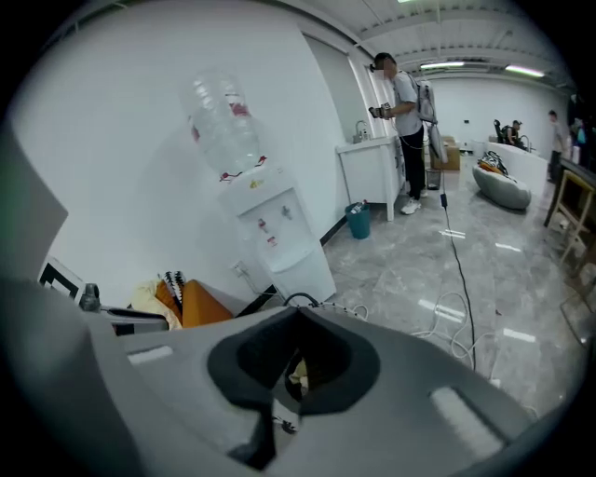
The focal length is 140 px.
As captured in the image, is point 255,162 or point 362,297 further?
point 362,297

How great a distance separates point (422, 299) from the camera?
0.62m

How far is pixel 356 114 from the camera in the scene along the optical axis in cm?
147.1

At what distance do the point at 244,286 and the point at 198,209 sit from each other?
56.7 cm

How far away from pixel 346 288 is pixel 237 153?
96.0cm

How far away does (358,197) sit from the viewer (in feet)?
4.62

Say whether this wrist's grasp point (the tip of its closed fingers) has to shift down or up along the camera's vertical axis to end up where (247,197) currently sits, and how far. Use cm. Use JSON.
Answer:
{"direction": "up", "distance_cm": 19.2}

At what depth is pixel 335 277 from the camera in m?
1.01

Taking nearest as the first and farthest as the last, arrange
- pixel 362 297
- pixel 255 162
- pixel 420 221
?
pixel 255 162 → pixel 362 297 → pixel 420 221

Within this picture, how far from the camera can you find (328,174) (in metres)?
1.22

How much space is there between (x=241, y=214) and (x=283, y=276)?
1.101 ft

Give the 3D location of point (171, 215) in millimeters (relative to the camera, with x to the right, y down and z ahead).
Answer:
(-635, -112, 555)

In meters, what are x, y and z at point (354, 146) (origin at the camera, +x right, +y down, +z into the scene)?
(0.500, -0.832, 1.102)

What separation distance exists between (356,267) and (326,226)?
1.635ft

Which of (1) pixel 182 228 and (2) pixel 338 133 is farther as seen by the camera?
(2) pixel 338 133

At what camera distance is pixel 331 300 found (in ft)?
2.83

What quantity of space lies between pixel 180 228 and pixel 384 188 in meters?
1.57

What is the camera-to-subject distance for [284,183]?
503 millimetres

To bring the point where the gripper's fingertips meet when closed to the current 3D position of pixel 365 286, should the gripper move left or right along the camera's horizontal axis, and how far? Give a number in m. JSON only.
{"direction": "right", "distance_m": 0.441}

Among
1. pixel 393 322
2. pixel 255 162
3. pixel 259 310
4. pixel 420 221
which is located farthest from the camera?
pixel 420 221

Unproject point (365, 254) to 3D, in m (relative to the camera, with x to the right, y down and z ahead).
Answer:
(0.534, 0.135, 1.072)

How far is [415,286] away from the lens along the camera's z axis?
2.279ft

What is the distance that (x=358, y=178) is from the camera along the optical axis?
1279 mm

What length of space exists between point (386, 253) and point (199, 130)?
1314mm

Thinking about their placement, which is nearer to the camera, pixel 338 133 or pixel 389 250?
pixel 389 250

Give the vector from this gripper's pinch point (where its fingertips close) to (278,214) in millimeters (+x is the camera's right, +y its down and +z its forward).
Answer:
(-72, -144, 430)

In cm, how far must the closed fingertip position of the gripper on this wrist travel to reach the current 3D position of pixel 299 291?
65.2
